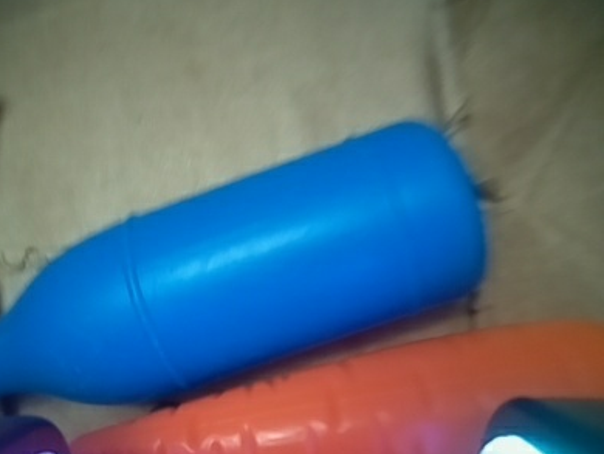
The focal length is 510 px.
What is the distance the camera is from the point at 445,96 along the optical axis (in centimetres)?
11.7

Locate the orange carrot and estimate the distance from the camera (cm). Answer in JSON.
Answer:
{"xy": [375, 414], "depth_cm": 7.8}

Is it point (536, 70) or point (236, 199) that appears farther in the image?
point (536, 70)

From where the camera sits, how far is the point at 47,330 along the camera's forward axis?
0.080 metres

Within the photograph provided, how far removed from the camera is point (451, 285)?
8.7cm

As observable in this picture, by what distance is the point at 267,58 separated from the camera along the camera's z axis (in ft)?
0.391

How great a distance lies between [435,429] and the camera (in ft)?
0.251

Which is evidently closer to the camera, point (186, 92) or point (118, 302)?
point (118, 302)

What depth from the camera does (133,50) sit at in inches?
4.71

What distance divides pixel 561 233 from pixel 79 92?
0.370 ft

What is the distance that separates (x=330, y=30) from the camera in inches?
4.73

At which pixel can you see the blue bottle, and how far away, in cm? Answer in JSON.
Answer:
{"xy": [236, 290], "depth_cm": 8.1}

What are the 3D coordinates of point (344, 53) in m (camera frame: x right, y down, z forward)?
(0.010, -0.039, 0.119)

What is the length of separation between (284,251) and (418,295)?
0.078 ft

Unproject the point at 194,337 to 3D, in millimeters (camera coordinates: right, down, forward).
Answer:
(-17, 18, 80)

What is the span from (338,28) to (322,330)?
7.2 cm

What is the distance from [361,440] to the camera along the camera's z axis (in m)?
0.076

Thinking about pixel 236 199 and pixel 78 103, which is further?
pixel 78 103
